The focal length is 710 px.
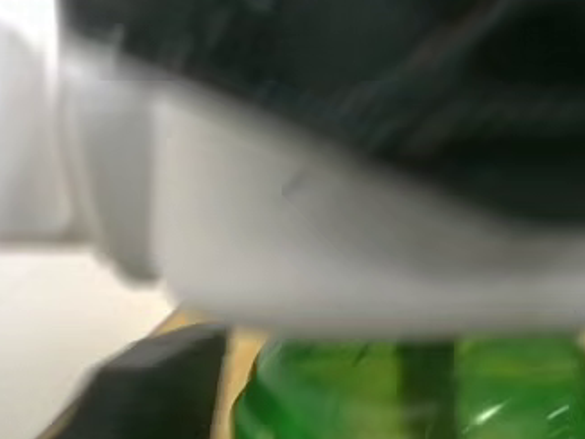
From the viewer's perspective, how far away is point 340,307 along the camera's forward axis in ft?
0.199

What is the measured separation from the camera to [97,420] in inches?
2.79

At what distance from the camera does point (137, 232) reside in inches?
2.42

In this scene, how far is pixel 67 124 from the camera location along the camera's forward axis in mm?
60

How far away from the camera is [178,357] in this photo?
0.084 metres

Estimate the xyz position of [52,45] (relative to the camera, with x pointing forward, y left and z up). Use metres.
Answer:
(0.060, 0.019, 0.013)

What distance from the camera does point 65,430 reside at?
70 mm

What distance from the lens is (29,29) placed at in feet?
0.198

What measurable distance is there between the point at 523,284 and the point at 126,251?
0.110 ft

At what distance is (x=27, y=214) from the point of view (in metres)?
0.067

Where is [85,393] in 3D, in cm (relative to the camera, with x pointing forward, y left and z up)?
(7.6, 2.1, -1.8)

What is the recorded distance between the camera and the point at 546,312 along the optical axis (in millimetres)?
59

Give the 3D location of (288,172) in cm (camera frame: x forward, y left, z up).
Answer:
(5.7, 0.0, 0.4)
